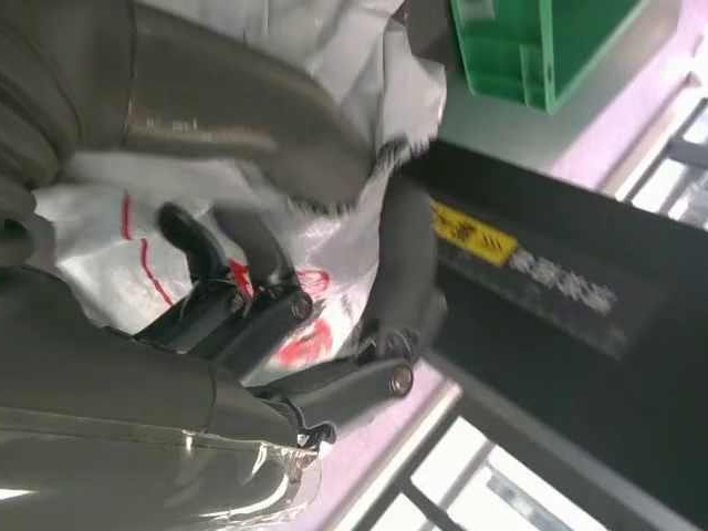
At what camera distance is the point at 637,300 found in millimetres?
244

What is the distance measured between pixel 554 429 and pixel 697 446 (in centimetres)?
5.7

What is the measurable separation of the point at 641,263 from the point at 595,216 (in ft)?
0.14

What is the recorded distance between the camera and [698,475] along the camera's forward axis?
0.630 ft

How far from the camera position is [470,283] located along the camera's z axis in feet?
0.93

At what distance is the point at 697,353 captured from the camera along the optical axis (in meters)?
0.22

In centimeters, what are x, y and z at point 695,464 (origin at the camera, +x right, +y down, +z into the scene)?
(14.4, 8.4, 19.5)

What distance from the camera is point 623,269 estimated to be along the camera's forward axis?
25.6 centimetres

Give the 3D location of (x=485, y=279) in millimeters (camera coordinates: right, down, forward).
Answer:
(78, 8, 282)

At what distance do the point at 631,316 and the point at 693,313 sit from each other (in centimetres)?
2.8

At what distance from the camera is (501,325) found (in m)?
0.26

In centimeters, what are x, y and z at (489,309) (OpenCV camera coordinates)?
(7.7, 2.5, 26.9)

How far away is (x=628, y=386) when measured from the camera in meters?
0.22

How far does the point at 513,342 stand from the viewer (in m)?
0.25

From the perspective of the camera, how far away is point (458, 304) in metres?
0.28

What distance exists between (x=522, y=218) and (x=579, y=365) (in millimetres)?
102

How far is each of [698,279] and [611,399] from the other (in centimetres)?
8.2
